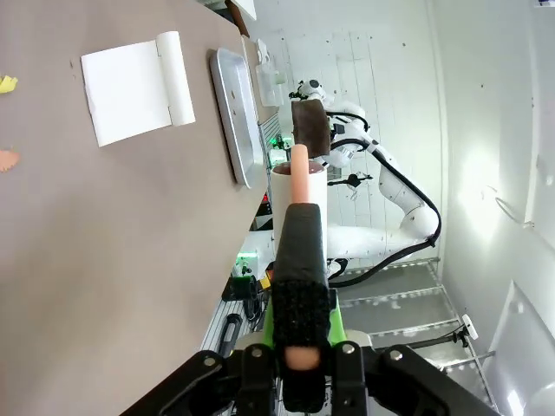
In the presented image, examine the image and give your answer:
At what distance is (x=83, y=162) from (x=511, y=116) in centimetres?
281.8

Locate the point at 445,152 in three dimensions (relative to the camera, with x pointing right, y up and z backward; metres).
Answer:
(2.079, 0.749, -3.496)

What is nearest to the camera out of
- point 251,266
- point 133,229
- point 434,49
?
point 133,229

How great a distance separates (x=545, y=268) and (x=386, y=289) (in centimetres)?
243.0

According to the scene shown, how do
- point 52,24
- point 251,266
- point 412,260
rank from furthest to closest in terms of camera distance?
point 412,260
point 251,266
point 52,24

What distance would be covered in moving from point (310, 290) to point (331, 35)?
3.808 m

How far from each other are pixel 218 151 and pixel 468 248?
11.086 feet

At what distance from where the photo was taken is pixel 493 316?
2.518 metres

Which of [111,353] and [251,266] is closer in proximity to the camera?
[111,353]

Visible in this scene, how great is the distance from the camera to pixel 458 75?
9.008 feet

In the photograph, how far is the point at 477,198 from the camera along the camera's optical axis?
2.813 meters

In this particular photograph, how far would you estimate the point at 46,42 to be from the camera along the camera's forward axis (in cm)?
20.3

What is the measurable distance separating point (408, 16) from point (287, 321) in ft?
13.200

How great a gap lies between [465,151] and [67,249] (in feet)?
11.685

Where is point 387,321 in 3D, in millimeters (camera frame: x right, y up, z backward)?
(1295, -1304, -3439)

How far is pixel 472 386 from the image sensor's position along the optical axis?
8.133 feet

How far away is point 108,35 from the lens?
0.984ft

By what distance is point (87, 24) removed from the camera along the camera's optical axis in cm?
25.8

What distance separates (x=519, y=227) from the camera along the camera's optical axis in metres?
2.093

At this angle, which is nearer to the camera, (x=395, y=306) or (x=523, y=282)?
(x=523, y=282)

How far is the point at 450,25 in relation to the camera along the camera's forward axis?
256.5 centimetres

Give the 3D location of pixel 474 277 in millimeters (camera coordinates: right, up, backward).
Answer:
(2178, -726, -2970)

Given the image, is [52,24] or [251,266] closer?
[52,24]
